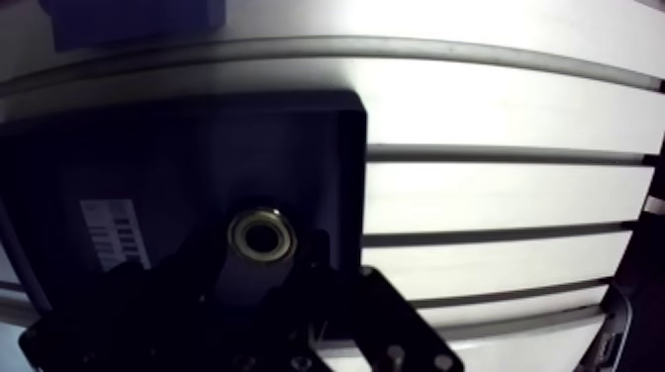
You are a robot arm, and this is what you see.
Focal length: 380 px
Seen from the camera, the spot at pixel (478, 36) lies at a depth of 0.150 metres.
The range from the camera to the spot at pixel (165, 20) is 0.122 metres.
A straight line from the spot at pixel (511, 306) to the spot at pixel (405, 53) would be 0.182 metres long.
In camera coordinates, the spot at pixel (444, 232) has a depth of 0.206 metres.
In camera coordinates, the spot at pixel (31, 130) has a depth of 0.145 metres.
